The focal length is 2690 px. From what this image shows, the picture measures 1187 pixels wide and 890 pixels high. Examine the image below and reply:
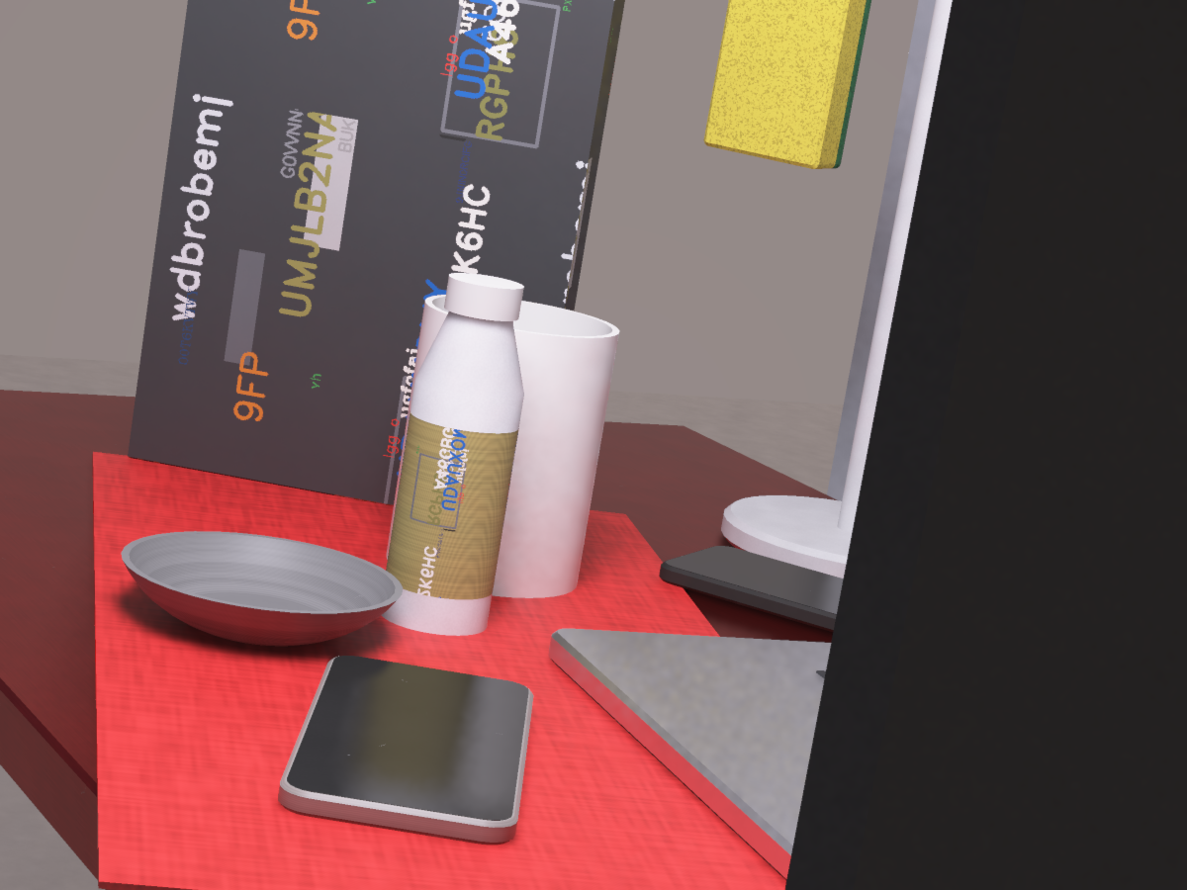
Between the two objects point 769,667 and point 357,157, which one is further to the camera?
point 357,157

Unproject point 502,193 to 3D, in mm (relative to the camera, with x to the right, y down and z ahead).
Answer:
(-42, -116, 1240)

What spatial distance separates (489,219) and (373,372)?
91mm

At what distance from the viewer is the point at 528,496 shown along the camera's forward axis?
3.733ft

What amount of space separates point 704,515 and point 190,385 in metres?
0.275

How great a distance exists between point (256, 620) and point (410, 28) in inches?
13.87

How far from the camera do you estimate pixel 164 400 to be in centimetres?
127.4

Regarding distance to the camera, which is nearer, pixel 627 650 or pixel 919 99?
pixel 627 650

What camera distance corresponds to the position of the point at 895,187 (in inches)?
64.40

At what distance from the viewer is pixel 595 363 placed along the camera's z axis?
114.1 centimetres

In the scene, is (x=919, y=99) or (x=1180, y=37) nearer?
(x=1180, y=37)

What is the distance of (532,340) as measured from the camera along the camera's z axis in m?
1.122

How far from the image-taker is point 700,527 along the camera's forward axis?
1346 mm

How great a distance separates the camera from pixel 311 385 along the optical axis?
1.266 metres

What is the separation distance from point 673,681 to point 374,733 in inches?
5.87

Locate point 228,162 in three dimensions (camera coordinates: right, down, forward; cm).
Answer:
(-16.9, -13.1, 125.0)

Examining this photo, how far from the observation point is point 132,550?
1.038 metres
